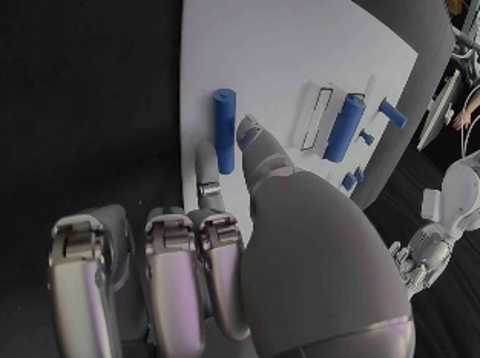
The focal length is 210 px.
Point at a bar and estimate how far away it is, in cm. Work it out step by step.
Pixel: (223, 132)
Edges: (223, 89), (223, 173)
Span in pixels = 173 − 89 = 84 px
Actual span ≈ 5.1 cm
Distance from the camera = focal length × actual span ÷ span in pixels = 210 × 5.1 ÷ 84 = 12.8 cm
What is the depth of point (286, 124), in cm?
18.3
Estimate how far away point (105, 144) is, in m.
0.099
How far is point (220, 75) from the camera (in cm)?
11.9
